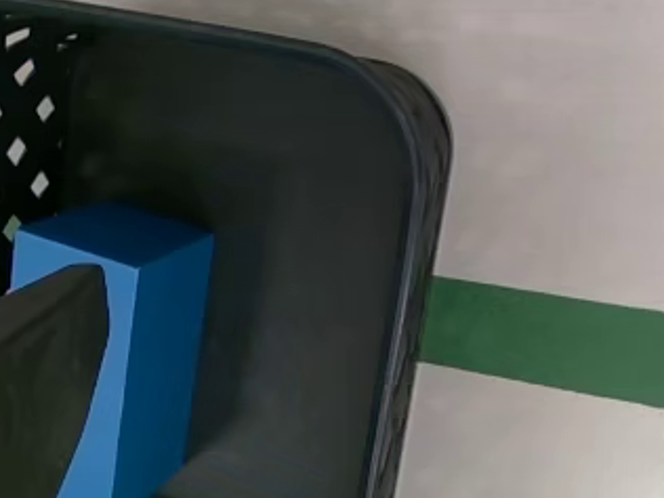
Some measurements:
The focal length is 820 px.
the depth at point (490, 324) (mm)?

225

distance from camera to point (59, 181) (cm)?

25.9

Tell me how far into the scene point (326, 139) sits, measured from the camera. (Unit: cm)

22.6

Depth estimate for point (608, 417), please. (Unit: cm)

22.2

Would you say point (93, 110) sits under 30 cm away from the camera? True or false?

True.

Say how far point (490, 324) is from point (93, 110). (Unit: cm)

13.5

